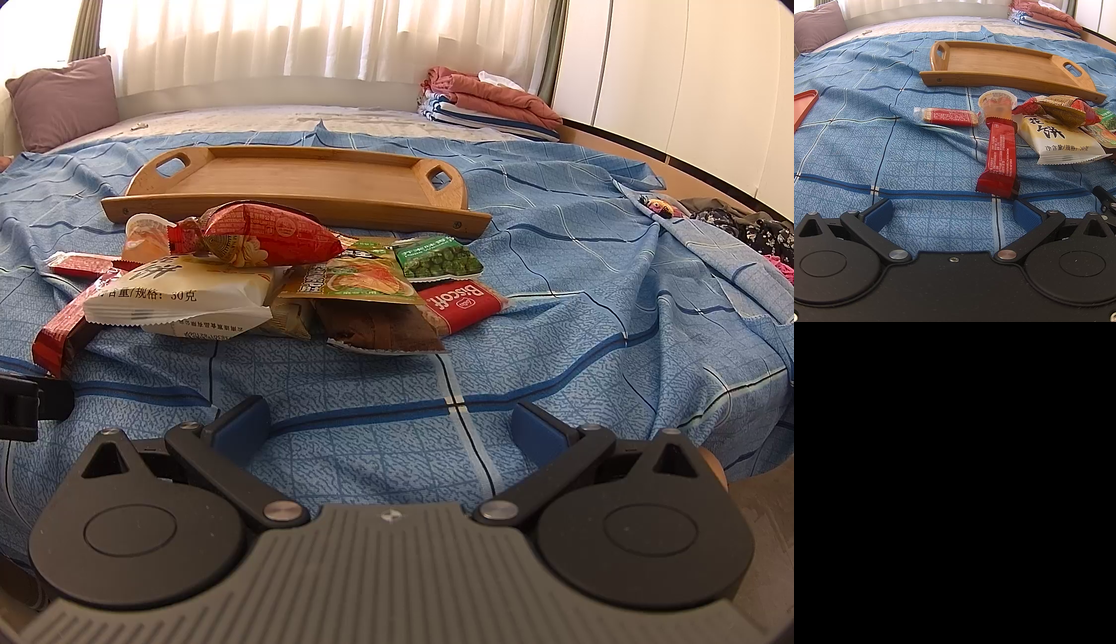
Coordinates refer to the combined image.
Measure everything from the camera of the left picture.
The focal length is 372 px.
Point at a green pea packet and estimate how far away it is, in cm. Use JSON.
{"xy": [439, 259], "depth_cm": 23.0}
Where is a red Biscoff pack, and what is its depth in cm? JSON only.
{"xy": [462, 303], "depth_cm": 20.7}
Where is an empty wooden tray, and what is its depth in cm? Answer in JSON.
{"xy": [298, 178], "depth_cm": 40.4}
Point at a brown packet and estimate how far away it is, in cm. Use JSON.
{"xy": [382, 330], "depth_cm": 16.3}
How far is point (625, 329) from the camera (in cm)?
17.4
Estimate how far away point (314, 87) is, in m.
1.451
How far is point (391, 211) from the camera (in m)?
0.310
